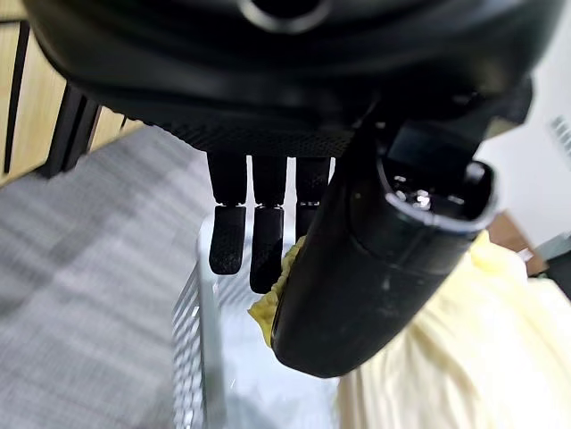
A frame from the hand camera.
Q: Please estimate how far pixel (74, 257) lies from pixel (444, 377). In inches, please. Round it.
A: 33 inches
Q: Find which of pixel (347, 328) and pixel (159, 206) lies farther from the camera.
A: pixel (159, 206)
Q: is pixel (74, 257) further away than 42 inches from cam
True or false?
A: false
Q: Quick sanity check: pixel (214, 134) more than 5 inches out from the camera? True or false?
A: false
